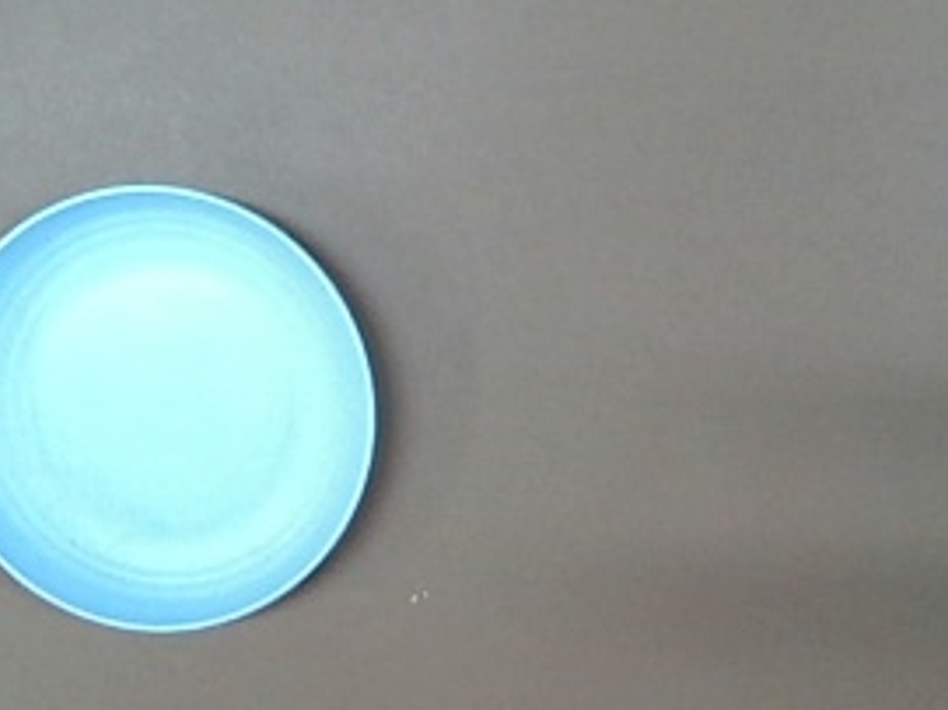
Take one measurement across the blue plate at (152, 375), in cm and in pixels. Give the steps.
True size ≈ 19.7 cm
Opposite edges: (152, 187), (152, 627)
Size in the image = 627 − 187 = 440 px
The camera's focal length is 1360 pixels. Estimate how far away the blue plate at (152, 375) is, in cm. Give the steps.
Distance = focal length × true size ÷ size in the image = 1360 × 19.7 ÷ 440 = 60.9 cm
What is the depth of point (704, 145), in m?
0.60
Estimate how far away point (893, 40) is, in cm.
58.8
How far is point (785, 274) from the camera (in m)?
0.60
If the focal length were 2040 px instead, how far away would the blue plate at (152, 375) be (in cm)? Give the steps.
Distance = focal length × true size ÷ size in the image = 2040 × 19.7 ÷ 440 = 91.3 cm
